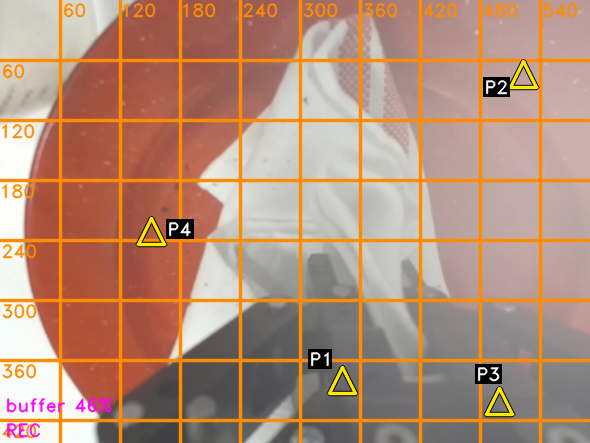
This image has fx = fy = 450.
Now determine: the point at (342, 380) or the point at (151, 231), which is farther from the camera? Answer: The point at (151, 231)
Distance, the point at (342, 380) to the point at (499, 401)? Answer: About 2.9 cm
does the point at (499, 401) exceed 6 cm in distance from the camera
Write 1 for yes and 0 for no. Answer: 1
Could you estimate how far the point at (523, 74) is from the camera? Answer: About 16.0 cm
